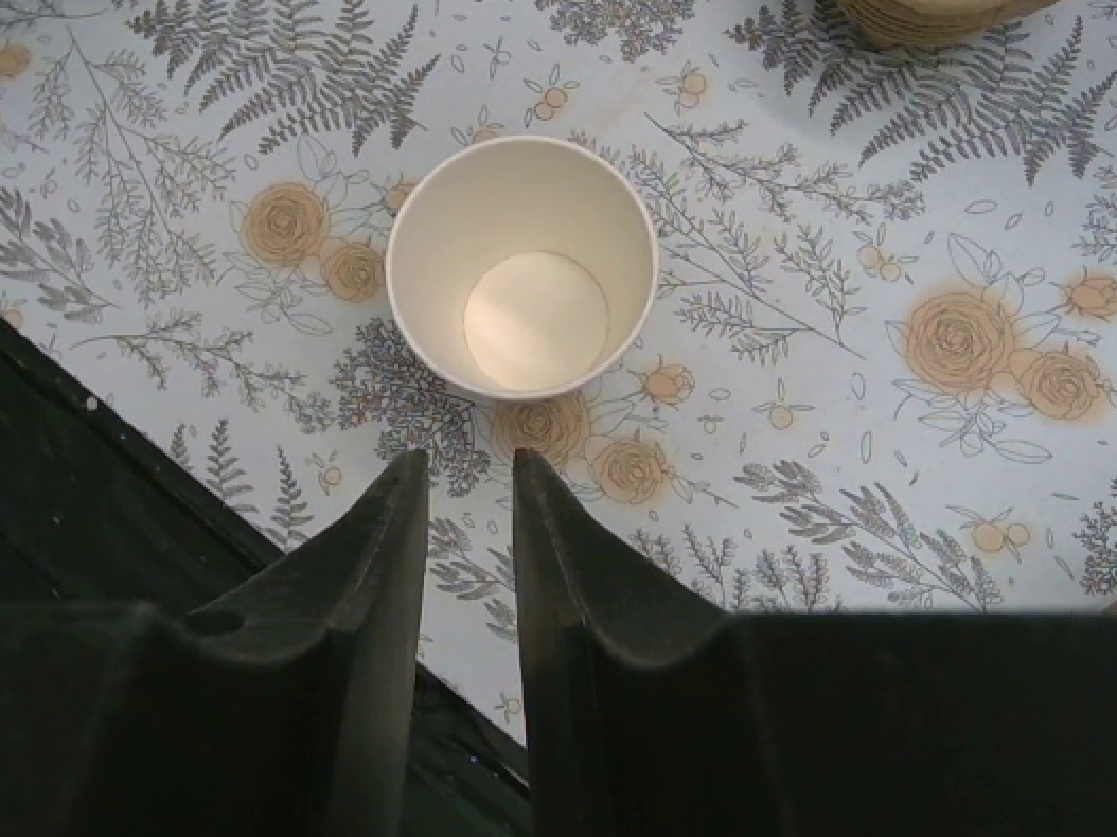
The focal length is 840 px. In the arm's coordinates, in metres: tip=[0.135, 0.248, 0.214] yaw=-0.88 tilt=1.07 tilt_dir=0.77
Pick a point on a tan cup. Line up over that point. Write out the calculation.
Tan cup: pixel (524, 251)
Where the gripper would land: (545, 505)
Error right in the image ≈ -0.007 m
Error up in the image ≈ 0.107 m
Image right, in the arm's axes = (cos(yaw), sin(yaw)) = (cos(-0.88), sin(-0.88)) = (0.637, -0.771)
Image up, in the arm's axes = (-sin(yaw), cos(yaw)) = (0.771, 0.637)
Move = error right × image right + error up × image up = -0.007 × (0.637, -0.771) + 0.107 × (0.771, 0.637) = (0.078, 0.074) m
New position = tip + move = (0.135, 0.248) + (0.078, 0.074) = (0.213, 0.322) m
Length of the move = √(0.078² + 0.074²) = 0.108 m
Lined up to begin with (within 0.02 m)? 0.108 ≥ 0.02, so no
